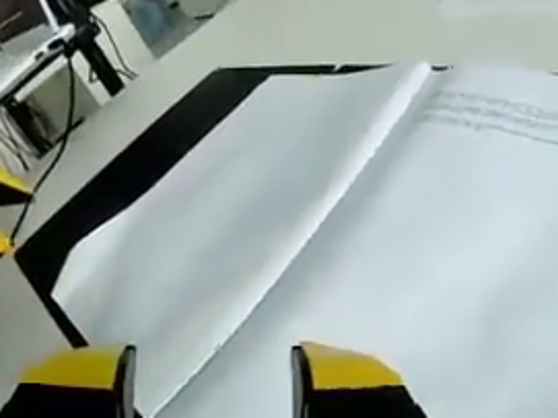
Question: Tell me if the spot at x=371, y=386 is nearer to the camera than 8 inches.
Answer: yes

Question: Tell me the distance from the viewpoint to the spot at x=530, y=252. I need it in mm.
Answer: Around 174 millimeters.

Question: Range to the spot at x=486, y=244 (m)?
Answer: Roughly 0.187 meters from the viewpoint.

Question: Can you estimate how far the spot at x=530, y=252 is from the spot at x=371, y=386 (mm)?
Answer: Around 129 millimeters.

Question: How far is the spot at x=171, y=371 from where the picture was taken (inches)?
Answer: Estimated at 8.1 inches.

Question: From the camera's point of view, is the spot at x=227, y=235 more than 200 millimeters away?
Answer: yes

